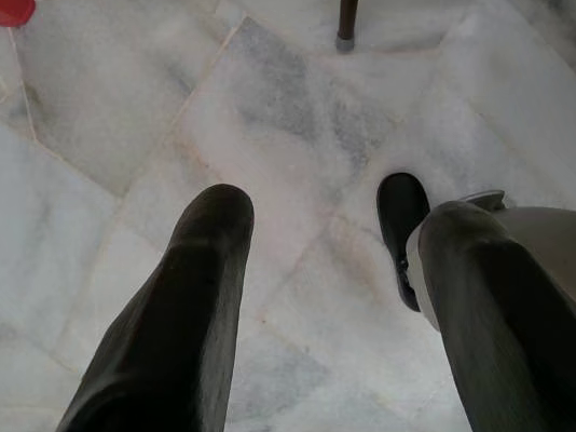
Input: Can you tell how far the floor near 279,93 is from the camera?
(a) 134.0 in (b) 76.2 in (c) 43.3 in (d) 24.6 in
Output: d
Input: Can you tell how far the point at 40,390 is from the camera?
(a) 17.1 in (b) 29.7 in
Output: b
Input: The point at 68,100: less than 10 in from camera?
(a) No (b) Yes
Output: a
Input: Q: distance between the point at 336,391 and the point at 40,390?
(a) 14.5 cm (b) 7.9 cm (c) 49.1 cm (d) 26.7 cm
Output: c
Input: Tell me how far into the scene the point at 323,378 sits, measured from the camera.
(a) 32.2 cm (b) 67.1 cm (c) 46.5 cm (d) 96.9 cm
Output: b
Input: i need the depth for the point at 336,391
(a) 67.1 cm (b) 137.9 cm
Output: a
